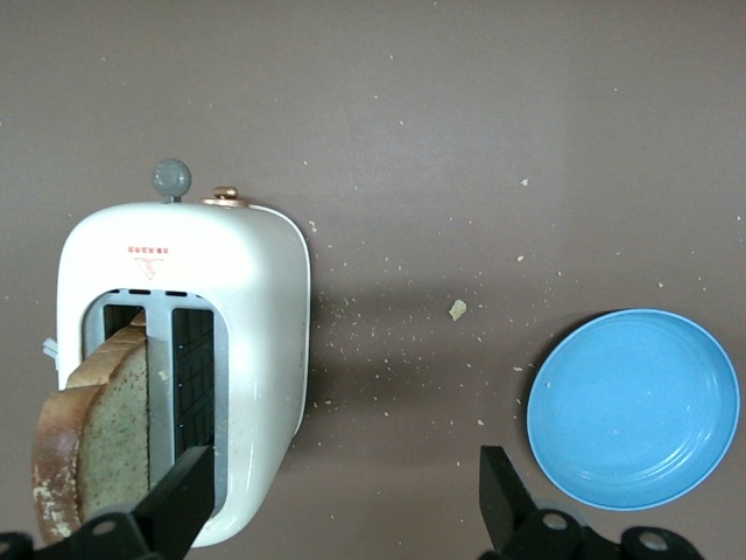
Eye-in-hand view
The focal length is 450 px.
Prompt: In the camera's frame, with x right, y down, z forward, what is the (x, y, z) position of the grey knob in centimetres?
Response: -12.4, -6.6, 27.2

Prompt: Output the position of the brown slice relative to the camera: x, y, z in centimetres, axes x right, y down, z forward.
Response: -13.8, 6.9, 21.6

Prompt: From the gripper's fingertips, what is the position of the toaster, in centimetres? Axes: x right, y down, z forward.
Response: -8.3, -7.2, 9.6

